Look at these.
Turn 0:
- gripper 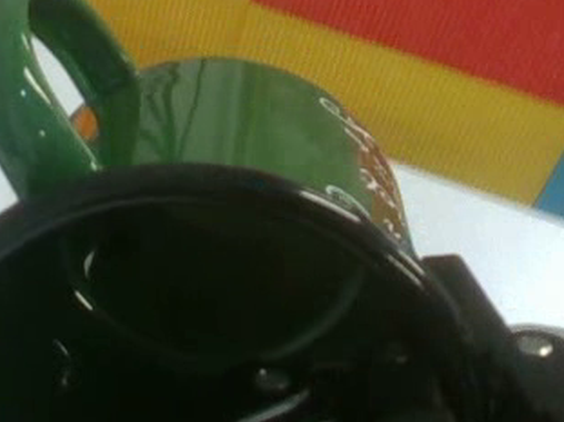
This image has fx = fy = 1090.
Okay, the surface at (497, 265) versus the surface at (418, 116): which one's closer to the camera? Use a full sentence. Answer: Comparing the surface at (497, 265) and the surface at (418, 116), the smaller distance from the camera belongs to the surface at (497, 265).
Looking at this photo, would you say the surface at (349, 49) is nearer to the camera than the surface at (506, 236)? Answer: Nope
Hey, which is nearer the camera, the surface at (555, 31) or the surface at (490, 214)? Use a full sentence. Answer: From the camera's viewpoint, the closer of the surface at (555, 31) and the surface at (490, 214) is the surface at (490, 214).
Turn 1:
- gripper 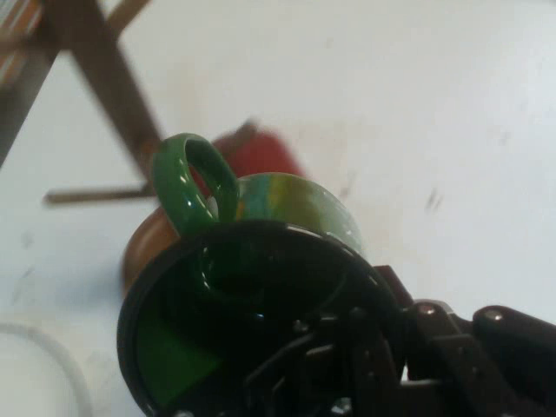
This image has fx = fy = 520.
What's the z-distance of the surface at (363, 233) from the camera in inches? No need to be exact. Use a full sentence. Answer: From where the picture was taken, the surface at (363, 233) is about 19 inches away.
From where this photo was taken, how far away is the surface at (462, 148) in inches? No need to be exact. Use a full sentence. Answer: The surface at (462, 148) is at a depth of 20 inches.
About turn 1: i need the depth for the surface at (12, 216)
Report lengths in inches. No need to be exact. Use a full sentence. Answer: The surface at (12, 216) is at a depth of 20 inches.
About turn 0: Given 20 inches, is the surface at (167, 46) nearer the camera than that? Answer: Nope
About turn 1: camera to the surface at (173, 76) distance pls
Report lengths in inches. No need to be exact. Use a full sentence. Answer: The camera is separated from the surface at (173, 76) by 24 inches.
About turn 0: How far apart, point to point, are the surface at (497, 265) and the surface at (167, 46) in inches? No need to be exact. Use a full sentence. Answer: The distance separating the surface at (497, 265) and the surface at (167, 46) is roughly 18 inches.
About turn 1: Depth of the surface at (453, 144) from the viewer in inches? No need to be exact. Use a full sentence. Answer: Along the camera's viewing axis, the surface at (453, 144) is 20 inches out.
